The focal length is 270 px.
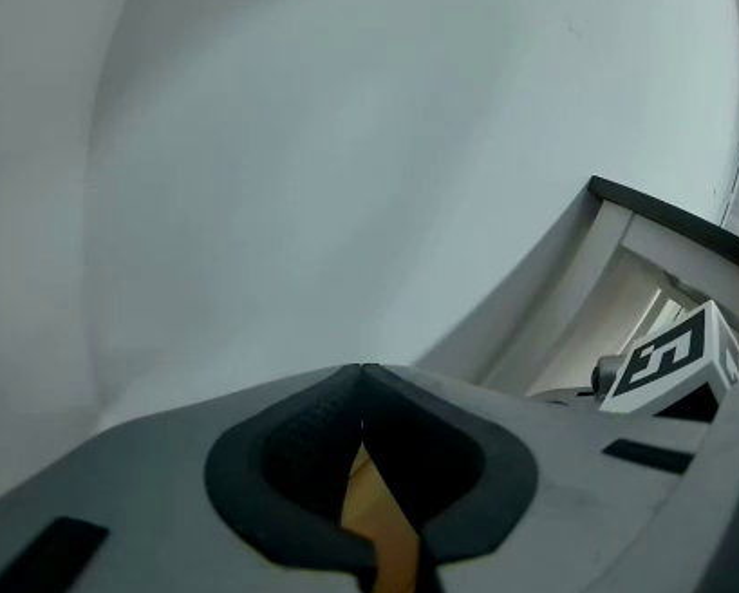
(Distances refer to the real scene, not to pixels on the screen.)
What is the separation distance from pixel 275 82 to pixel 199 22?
7.1cm

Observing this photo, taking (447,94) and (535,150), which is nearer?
(447,94)

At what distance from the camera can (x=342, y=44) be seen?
0.462ft

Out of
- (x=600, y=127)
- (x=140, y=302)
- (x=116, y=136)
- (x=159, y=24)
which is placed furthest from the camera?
(x=600, y=127)

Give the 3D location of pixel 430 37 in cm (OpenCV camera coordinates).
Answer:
(5.2, -20.0, 15.1)

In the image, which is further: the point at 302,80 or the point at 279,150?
the point at 279,150

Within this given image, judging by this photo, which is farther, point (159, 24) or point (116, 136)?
point (116, 136)

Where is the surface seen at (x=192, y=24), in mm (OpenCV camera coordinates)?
(-120, -174, 103)

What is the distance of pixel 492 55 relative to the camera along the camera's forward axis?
17.2 centimetres

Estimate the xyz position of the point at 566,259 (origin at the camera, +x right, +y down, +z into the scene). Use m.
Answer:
(0.325, -0.048, 0.395)

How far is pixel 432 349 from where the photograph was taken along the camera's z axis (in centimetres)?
38.9

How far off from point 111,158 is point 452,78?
286mm

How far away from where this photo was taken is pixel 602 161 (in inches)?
11.76

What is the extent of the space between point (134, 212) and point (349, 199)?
7.17 inches

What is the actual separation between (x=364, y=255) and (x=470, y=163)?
0.459ft

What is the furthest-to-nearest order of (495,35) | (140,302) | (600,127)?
1. (600,127)
2. (140,302)
3. (495,35)

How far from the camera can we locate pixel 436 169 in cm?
22.9

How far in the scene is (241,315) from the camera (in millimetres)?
257

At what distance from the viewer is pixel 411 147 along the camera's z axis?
8.23 inches

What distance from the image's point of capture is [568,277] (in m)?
0.395

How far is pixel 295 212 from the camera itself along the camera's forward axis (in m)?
0.214

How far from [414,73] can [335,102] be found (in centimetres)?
7.0

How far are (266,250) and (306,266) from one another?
1.58 inches
